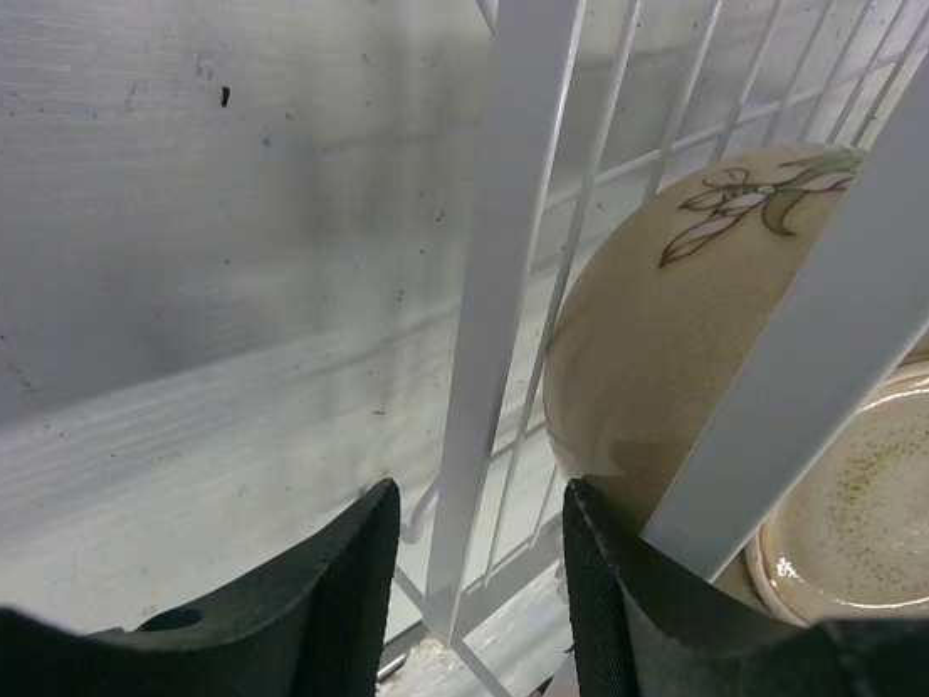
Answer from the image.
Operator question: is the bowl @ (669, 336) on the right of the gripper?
yes
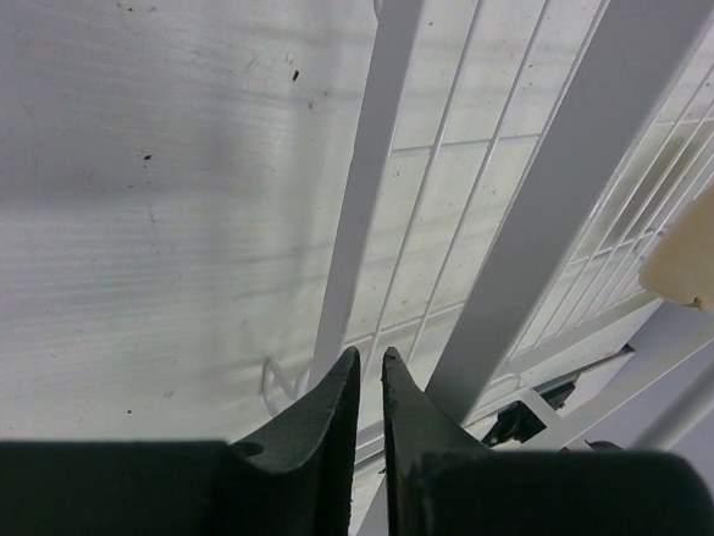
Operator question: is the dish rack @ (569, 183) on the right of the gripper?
yes
